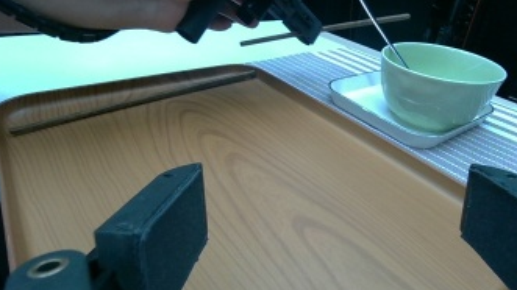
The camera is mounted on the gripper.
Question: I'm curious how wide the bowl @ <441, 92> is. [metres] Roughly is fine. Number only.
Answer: 0.10

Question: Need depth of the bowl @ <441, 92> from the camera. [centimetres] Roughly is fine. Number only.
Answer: 30

